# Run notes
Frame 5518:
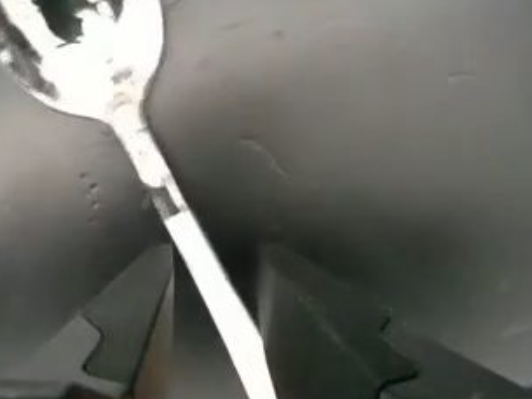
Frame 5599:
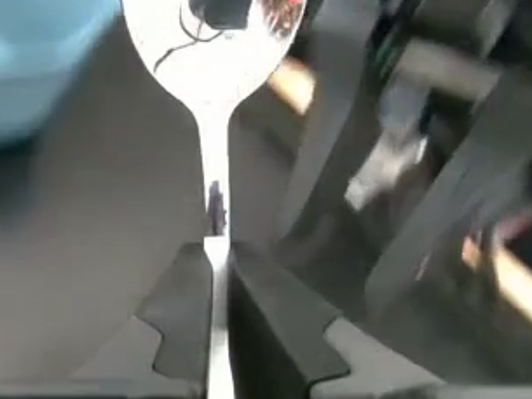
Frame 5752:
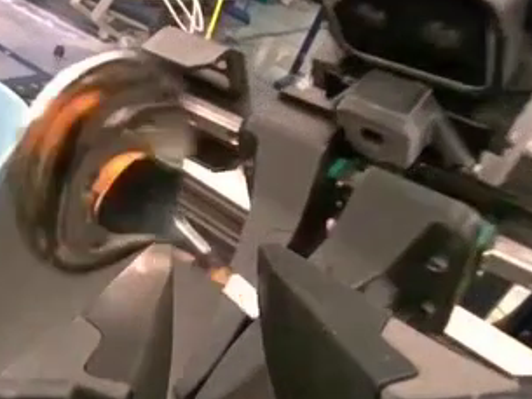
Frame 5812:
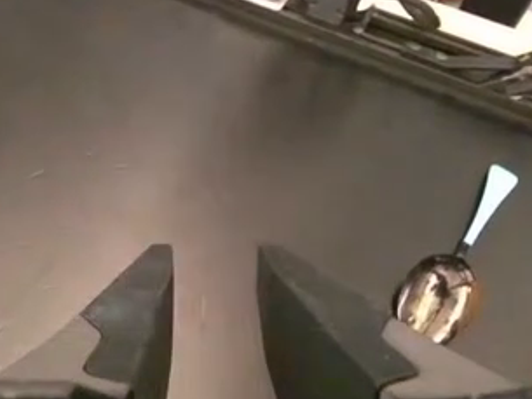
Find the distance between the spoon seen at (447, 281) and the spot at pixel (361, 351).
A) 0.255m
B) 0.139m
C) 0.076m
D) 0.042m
A) 0.255m

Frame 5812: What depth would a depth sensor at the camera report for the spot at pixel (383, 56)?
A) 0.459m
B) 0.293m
A) 0.459m

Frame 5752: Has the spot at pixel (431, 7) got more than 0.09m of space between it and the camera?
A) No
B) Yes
B) Yes

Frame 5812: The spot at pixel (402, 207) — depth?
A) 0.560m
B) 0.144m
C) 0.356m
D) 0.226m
C) 0.356m

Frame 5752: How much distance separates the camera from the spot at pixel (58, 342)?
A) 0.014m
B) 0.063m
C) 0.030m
B) 0.063m

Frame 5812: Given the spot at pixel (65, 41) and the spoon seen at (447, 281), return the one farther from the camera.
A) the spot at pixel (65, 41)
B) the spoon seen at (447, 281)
A) the spot at pixel (65, 41)

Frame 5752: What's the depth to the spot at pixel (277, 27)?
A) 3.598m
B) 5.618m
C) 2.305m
A) 3.598m

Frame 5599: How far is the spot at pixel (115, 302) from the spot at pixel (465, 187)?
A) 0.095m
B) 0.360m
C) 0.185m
C) 0.185m

